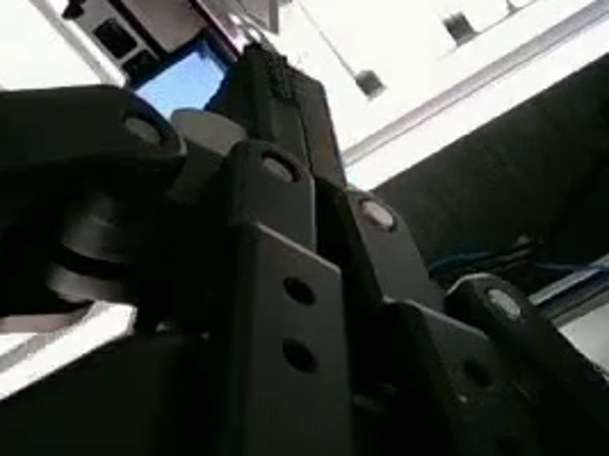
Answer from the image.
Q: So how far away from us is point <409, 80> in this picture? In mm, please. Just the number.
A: 354
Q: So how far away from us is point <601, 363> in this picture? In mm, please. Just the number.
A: 1413
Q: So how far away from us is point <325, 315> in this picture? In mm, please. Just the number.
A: 92
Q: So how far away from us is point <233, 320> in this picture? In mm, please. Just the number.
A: 85
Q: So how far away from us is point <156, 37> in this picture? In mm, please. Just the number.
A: 171
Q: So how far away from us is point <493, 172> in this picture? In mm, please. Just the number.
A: 1320
